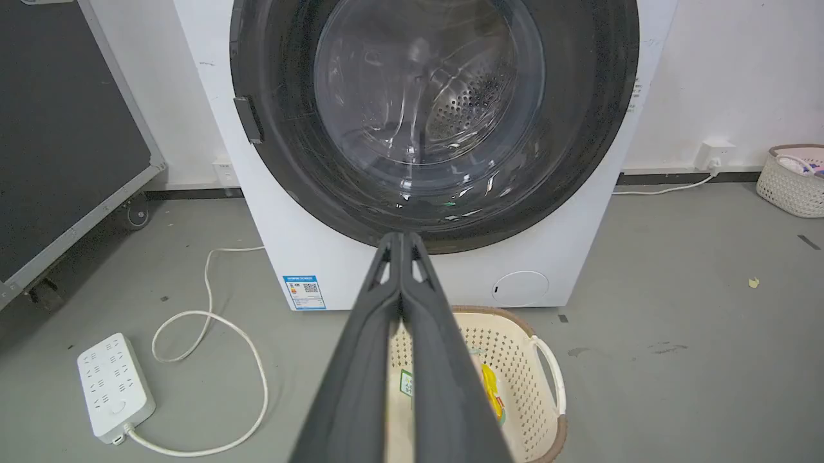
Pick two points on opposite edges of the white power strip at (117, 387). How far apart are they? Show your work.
Actual size ≈ 11.0 cm
Edge pixels: (85, 401), (144, 377)
Size in the image = √((144 − 85)² + (401 − 377)²) = 64 px
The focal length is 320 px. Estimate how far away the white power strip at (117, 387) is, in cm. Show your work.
Depth = focal length × actual size / size in the image = 320 × 11.0 / 64 = 55.0 cm
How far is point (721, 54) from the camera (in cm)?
84.3
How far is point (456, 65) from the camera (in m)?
0.43
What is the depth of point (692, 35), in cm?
81.7
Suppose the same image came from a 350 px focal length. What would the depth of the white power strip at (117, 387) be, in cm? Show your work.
Depth = focal length × actual size / size in the image = 350 × 11.0 / 64 = 60.2 cm
